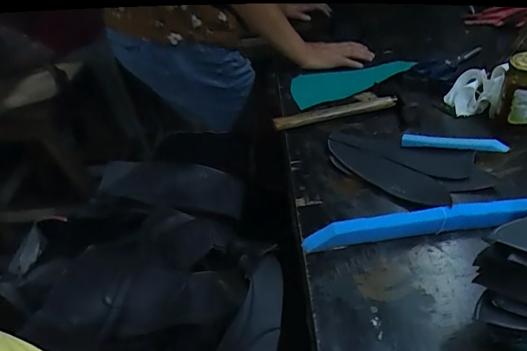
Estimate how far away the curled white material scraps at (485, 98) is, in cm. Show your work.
Endpoints: (443, 97), (499, 97)
Actual size ≈ 8.9 cm
Size in the image = 499 − 443 = 56 px
Focal length ≈ 410 px
Distance from the camera = focal length × actual size ÷ size in the image = 410 × 8.9 ÷ 56 = 65.2 cm
